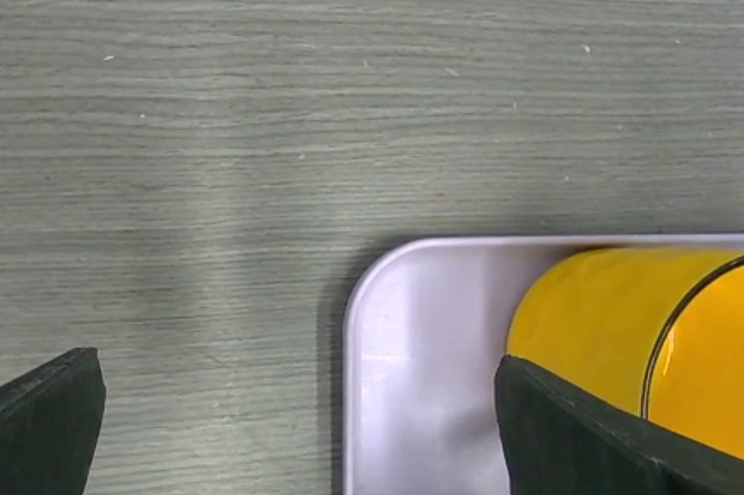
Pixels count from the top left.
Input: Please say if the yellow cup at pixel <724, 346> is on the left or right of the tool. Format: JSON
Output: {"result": "right"}
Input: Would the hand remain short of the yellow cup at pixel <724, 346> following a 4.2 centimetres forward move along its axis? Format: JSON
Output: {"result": true}
